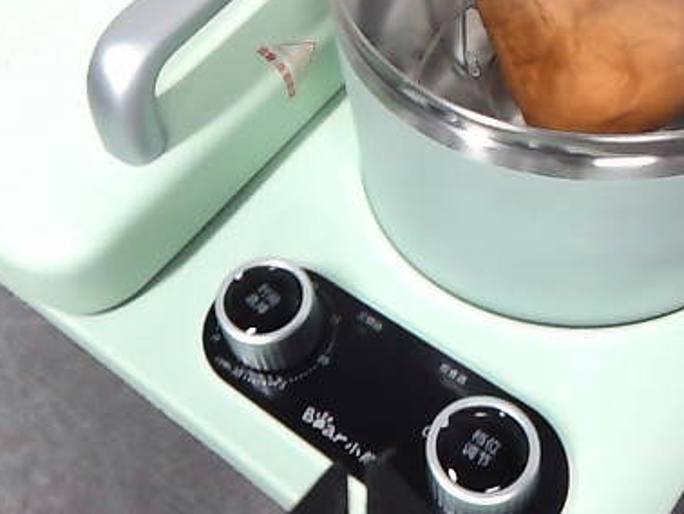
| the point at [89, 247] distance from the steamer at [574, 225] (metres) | 0.16 |
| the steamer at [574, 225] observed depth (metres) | 0.22 |
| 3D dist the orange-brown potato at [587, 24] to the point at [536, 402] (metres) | 0.12 |
